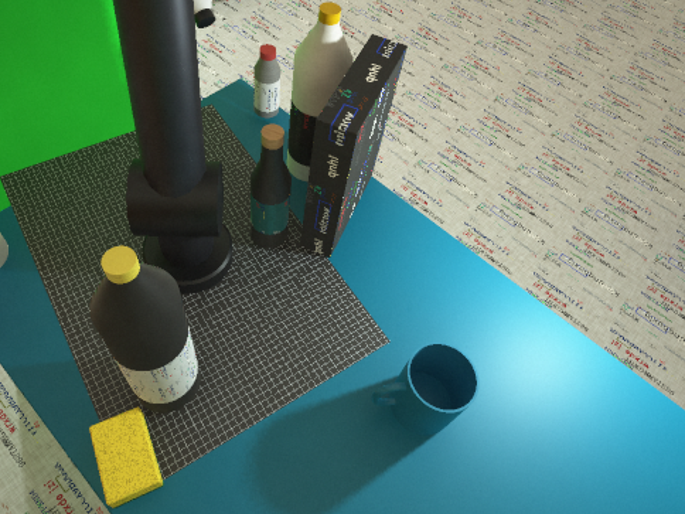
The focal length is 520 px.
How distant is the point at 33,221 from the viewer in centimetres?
80.7

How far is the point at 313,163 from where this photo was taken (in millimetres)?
686

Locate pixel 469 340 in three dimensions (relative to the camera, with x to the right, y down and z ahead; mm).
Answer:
(190, 125, 805)

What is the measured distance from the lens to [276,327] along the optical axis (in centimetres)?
77.0

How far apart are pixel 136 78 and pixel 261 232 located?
329 millimetres

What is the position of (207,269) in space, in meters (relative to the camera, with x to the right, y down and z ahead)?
(-0.202, 0.018, 0.766)

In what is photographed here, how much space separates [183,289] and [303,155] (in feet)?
0.993

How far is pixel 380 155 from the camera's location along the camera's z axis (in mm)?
2051

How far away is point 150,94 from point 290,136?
0.355 meters

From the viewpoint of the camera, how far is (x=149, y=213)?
640mm

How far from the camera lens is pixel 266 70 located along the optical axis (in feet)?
3.003

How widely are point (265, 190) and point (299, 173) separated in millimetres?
206

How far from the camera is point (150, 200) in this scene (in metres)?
0.635

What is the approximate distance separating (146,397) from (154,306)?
0.201 metres

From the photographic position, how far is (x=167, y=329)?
50.6 cm

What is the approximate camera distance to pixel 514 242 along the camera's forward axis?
1.904 meters

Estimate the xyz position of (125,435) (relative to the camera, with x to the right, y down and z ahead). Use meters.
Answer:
(-0.266, 0.218, 0.629)
